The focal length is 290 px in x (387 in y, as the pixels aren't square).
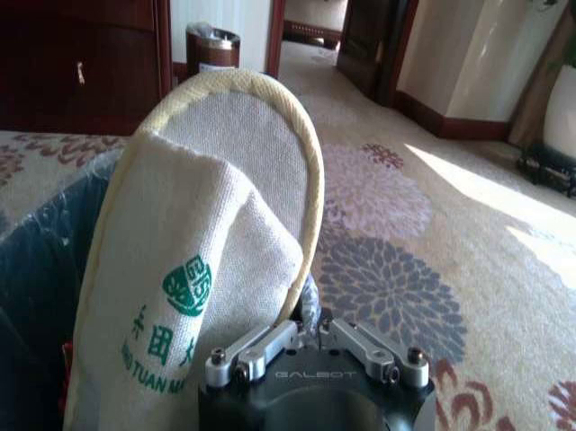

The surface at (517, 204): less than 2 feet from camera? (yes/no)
no

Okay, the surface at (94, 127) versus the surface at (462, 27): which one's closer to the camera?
the surface at (94, 127)

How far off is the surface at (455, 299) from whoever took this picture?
2.5 feet

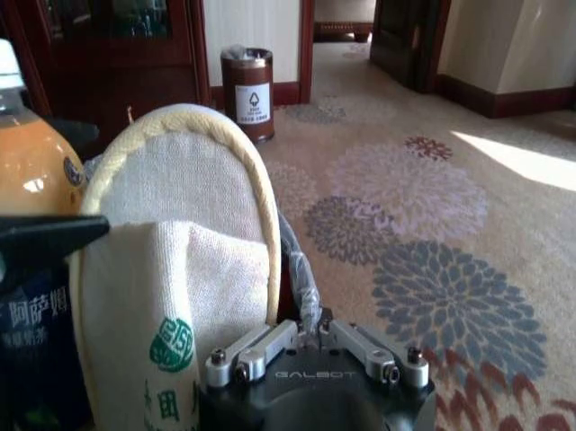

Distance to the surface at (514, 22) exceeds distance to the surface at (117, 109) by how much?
1.4 feet

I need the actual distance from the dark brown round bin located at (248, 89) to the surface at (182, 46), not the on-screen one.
0.9 feet

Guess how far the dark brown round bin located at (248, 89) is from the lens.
3.8 feet

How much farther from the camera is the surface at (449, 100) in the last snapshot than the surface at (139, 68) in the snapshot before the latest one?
2.5 feet

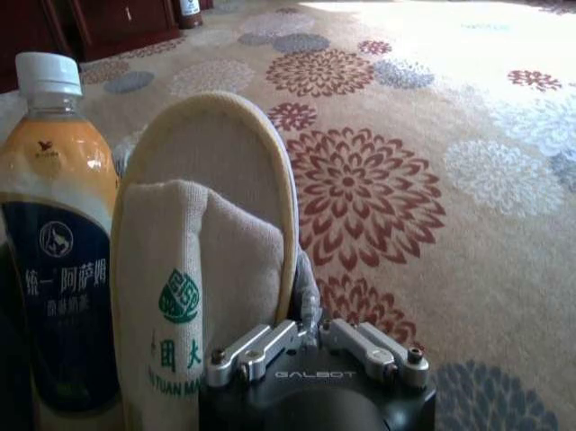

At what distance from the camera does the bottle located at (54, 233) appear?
0.5 feet

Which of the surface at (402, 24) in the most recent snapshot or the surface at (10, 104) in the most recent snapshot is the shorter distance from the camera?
the surface at (10, 104) in the most recent snapshot

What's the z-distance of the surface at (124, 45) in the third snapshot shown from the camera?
6.1 feet

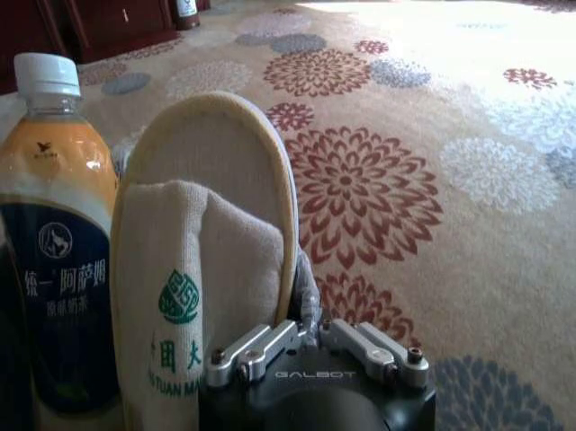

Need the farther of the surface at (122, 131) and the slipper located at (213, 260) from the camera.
the surface at (122, 131)

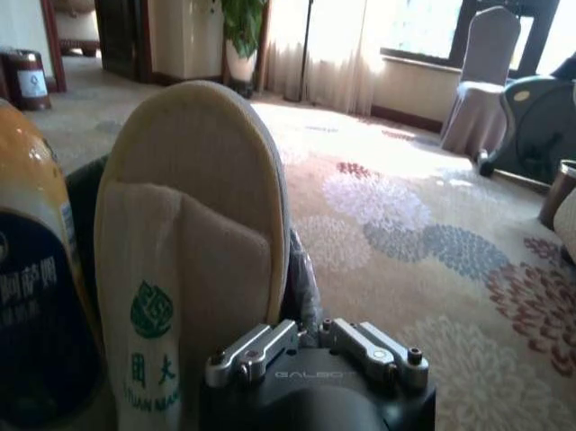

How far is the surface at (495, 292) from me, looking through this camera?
3.5 feet

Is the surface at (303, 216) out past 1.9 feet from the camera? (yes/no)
yes

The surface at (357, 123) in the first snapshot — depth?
5.3 feet

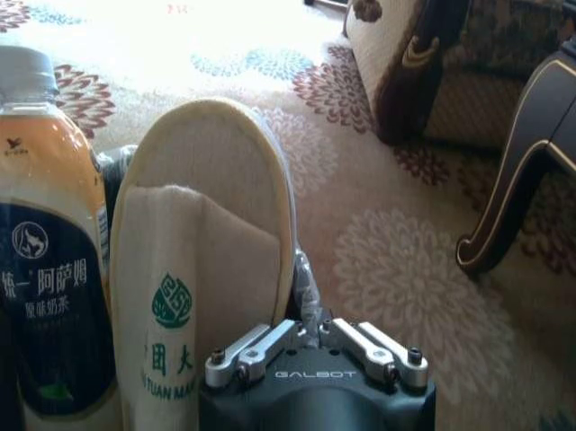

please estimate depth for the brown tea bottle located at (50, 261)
0.6 feet

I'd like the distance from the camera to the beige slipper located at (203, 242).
0.5 feet

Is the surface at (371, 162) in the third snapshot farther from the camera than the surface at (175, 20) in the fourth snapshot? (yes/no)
no

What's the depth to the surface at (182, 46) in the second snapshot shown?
3.2 feet

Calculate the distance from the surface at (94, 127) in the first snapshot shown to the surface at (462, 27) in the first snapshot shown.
5.9 feet

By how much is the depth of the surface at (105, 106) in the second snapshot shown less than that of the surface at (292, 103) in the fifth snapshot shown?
7.3 feet

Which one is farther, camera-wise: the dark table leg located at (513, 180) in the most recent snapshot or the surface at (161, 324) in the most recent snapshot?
the dark table leg located at (513, 180) in the most recent snapshot

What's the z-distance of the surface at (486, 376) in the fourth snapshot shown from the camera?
1.8 feet

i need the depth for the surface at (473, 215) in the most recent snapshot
3.1 feet

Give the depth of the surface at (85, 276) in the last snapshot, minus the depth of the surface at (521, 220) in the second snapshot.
-2.4 feet

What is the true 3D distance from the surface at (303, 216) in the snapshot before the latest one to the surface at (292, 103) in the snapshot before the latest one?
6.9 feet

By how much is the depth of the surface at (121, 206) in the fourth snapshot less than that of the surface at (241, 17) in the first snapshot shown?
4.3 feet

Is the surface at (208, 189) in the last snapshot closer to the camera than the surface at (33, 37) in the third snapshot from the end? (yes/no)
yes

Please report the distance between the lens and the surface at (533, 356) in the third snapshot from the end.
1.8 feet

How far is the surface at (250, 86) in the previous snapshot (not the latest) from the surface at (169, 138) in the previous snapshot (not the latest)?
10.4 feet

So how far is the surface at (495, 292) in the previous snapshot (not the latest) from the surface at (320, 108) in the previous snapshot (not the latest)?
7.8 feet

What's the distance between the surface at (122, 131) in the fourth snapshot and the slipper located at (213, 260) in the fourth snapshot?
4.2 feet

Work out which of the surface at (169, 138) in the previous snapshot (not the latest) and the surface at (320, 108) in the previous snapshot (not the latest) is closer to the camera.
the surface at (169, 138) in the previous snapshot (not the latest)

